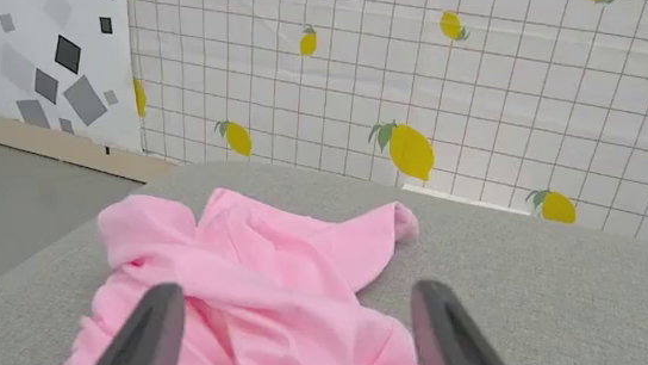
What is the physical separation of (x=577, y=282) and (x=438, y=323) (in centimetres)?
33.7

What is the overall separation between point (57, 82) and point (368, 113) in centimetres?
69.9

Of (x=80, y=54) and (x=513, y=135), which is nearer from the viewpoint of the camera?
(x=513, y=135)

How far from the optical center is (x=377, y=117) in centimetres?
104.4

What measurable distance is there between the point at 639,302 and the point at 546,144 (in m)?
0.61

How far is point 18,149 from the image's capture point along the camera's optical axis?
1424 millimetres

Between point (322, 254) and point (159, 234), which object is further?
point (322, 254)

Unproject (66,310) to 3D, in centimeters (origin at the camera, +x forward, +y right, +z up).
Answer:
(34.4, -16.1, -7.8)

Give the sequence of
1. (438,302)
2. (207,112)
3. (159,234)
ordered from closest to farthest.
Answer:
(438,302)
(159,234)
(207,112)

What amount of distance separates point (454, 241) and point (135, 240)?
242mm

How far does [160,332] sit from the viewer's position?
9.3 centimetres

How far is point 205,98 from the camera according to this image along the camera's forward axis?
3.776 feet

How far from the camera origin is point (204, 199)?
498 millimetres

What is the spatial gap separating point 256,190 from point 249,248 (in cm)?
18.8

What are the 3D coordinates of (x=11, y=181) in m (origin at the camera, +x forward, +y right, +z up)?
(1.287, -0.716, 0.006)

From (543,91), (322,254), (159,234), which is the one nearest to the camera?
(159,234)

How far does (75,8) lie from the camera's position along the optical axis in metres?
1.17

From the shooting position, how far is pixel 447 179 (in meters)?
1.04

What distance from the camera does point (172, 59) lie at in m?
1.14

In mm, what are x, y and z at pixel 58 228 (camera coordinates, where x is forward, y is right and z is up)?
(1110, -524, -87)

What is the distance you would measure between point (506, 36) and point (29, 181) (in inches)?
40.68

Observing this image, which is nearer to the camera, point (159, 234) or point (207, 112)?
point (159, 234)

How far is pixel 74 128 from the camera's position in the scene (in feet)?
4.26
